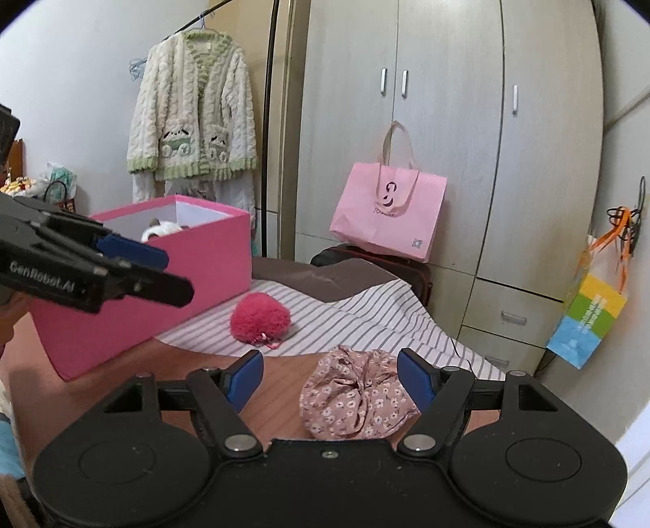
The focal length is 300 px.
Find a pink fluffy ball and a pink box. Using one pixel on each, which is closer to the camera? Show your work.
Pink fluffy ball: pixel (258, 314), depth ≈ 29.6 cm
Pink box: pixel (211, 254), depth ≈ 33.2 cm
Comparison: 29.6 < 33.2
Answer: pink fluffy ball
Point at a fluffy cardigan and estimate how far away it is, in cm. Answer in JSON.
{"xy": [193, 125], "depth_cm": 95.1}
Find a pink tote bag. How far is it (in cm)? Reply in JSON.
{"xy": [386, 211], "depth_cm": 85.4}
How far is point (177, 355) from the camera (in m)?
0.274
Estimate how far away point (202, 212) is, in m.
0.422
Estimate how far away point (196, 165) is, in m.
1.013
